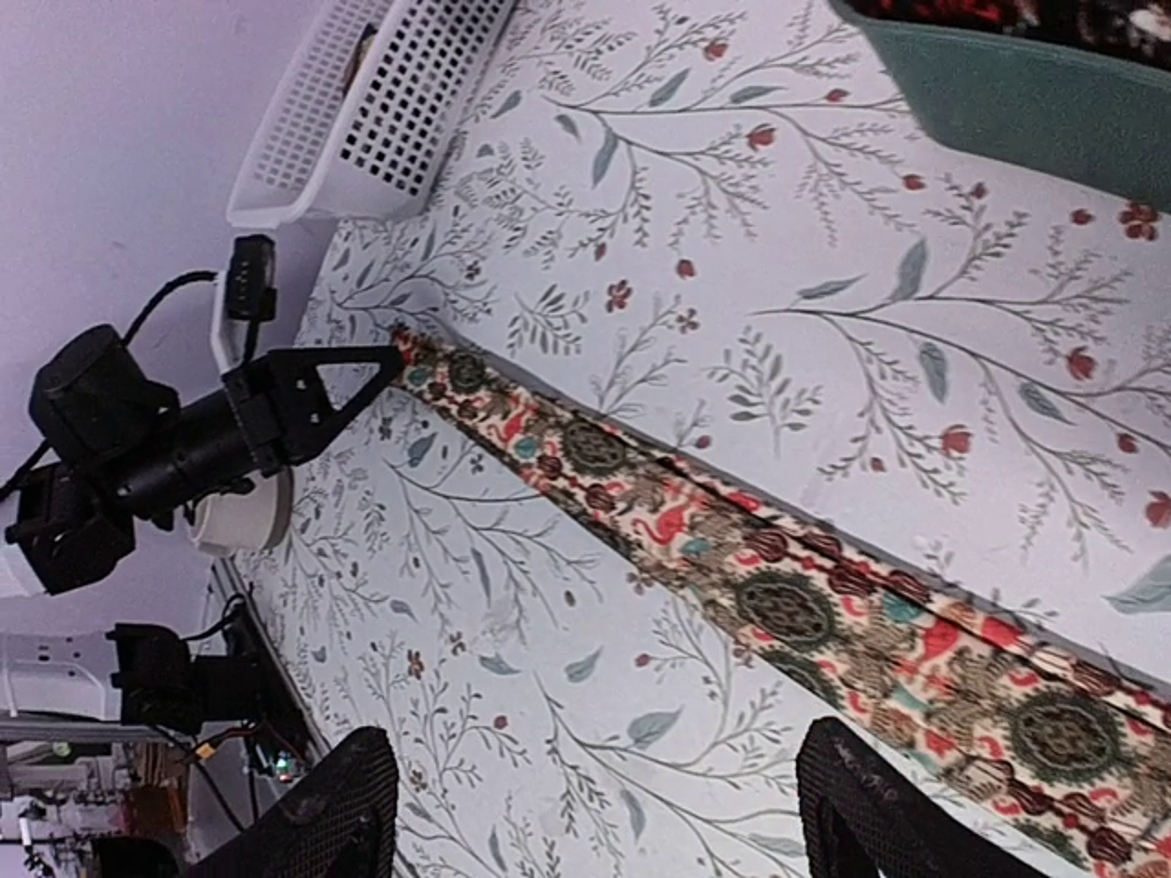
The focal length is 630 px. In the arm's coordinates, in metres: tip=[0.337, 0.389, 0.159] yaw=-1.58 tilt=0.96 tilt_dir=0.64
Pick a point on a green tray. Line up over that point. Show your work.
Green tray: pixel (1074, 114)
Where the gripper would land: (854, 662)
Error right in the picture ≈ 0.113 m
Error up in the picture ≈ 0.148 m
Picture right, in the arm's axes = (cos(yaw), sin(yaw)) = (cos(-1.58), sin(-1.58)) = (-0.009, -1.000)
Picture up, in the arm's axes = (-sin(yaw), cos(yaw)) = (1.000, -0.009)
Move = error right × picture right + error up × picture up = 0.113 × (-0.009, -1.000) + 0.148 × (1.000, -0.009) = (0.147, -0.114) m
New position = tip + move = (0.337, 0.389) + (0.147, -0.114) = (0.484, 0.275) m
Length of the move = √(0.147² + (-0.114)²) = 0.186 m
Lined up to begin with (within 0.02 m)? 0.186 ≥ 0.02, so no
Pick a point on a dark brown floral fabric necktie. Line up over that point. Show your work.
Dark brown floral fabric necktie: pixel (1054, 741)
Where the gripper would land: (854, 662)
Error right in the picture ≈ 0.070 m
Error up in the picture ≈ -0.032 m
Picture right, in the arm's axes = (cos(yaw), sin(yaw)) = (cos(-1.58), sin(-1.58)) = (-0.009, -1.000)
Picture up, in the arm's axes = (-sin(yaw), cos(yaw)) = (1.000, -0.009)
Move = error right × picture right + error up × picture up = 0.070 × (-0.009, -1.000) + (-0.032) × (1.000, -0.009) = (-0.033, -0.070) m
New position = tip + move = (0.337, 0.389) + (-0.033, -0.070) = (0.304, 0.319) m
Length of the move = √((-0.033)² + (-0.070)²) = 0.077 m
Lined up to begin with (within 0.02 m)? 0.077 ≥ 0.02, so no
